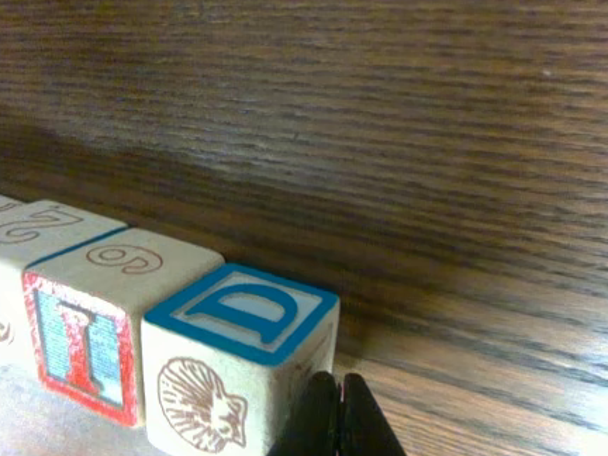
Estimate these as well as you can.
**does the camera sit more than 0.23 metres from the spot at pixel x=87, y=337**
no

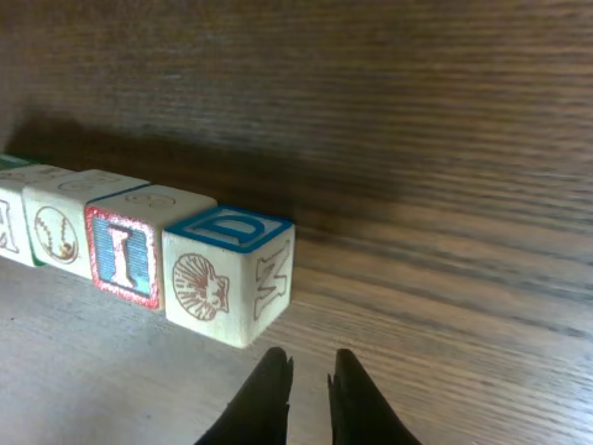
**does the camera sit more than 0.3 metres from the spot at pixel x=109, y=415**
no

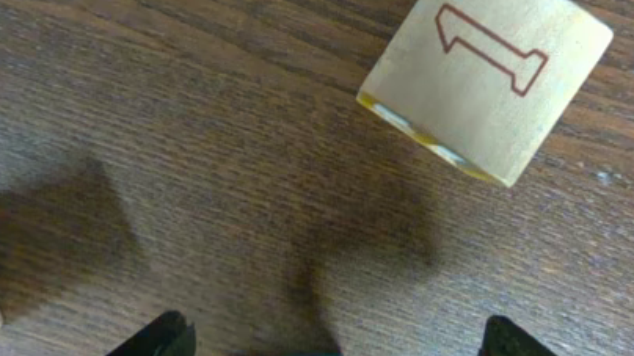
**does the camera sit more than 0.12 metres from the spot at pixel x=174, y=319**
no

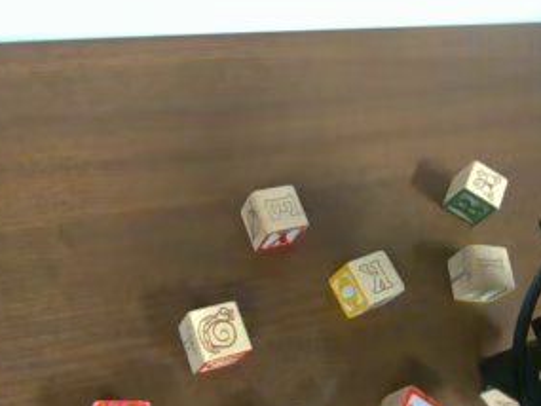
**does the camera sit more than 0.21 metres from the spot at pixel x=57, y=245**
yes

